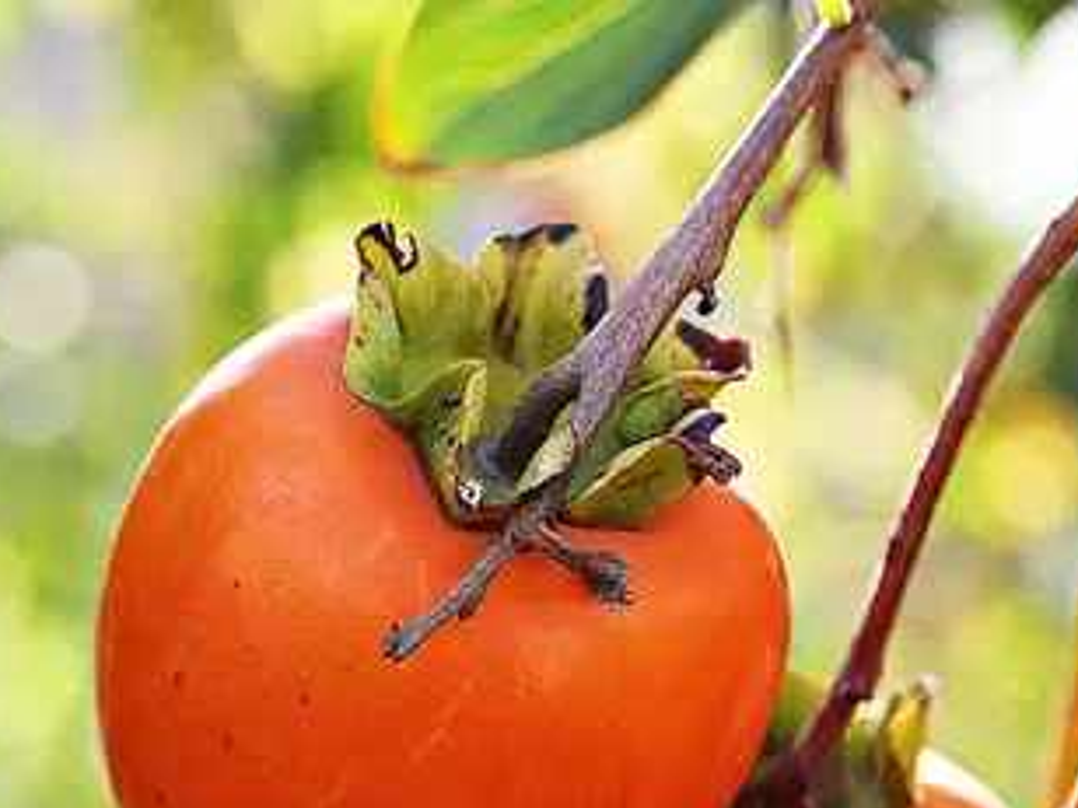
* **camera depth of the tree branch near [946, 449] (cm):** 47
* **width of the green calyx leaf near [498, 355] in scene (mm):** 45
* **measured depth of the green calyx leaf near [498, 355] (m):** 0.47
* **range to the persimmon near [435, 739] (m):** 0.43
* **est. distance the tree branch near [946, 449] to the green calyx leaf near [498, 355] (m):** 0.05
